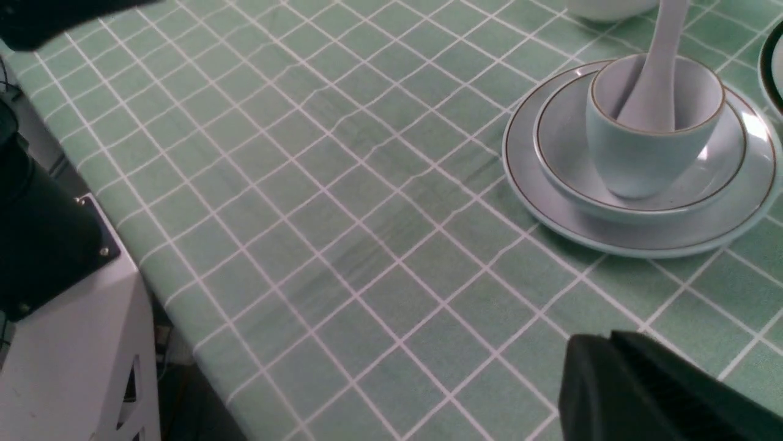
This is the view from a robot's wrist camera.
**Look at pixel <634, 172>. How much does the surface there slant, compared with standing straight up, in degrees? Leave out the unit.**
8

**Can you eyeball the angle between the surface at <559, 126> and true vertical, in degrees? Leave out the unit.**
33

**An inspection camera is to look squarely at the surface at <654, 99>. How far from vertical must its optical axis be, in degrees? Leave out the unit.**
50

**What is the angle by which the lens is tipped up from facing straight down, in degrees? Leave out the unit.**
36

